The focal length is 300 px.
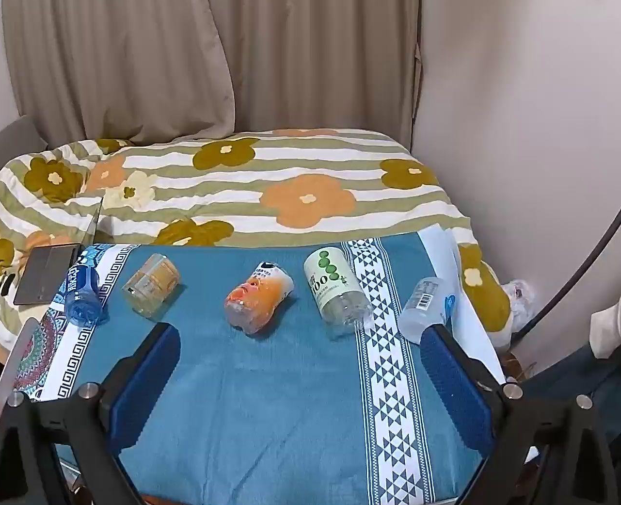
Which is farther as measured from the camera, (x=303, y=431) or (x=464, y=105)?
(x=464, y=105)

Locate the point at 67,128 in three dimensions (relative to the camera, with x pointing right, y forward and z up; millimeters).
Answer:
(-1337, 1130, 678)

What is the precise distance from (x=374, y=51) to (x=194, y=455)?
158.5cm

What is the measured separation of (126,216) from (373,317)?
0.874m

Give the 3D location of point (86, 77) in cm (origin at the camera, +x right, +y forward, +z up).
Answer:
(-113.2, 99.4, 88.5)

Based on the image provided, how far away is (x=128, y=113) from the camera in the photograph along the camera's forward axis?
1.254 metres

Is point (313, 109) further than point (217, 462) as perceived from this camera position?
Yes

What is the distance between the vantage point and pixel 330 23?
1077mm

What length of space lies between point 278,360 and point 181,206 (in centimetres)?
73.4

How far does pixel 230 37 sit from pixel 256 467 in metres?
1.469

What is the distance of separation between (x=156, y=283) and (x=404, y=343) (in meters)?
0.343

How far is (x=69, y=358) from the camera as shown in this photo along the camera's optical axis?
314mm

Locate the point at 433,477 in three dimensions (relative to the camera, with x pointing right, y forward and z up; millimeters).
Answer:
(136, 234, -243)

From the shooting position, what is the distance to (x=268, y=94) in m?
1.302

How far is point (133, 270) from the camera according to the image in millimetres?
450

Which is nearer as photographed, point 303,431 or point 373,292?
point 303,431

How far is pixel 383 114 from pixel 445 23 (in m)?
0.616

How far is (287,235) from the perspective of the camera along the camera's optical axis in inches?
31.43

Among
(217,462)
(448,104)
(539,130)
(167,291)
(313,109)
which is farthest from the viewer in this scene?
(313,109)

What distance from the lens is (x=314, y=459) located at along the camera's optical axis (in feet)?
0.855

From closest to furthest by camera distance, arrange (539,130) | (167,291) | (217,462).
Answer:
(217,462), (167,291), (539,130)

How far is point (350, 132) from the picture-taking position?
1.301m

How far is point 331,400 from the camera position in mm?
313
